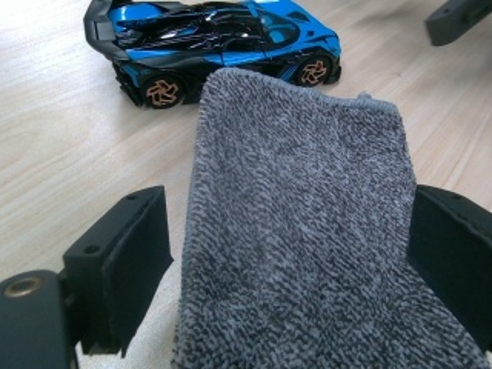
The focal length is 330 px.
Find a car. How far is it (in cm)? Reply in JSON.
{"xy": [168, 42], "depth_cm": 17.8}
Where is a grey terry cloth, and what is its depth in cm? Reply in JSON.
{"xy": [308, 295], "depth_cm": 10.8}
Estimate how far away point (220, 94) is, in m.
0.149
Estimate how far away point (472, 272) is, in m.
0.071
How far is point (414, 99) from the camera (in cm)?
21.7
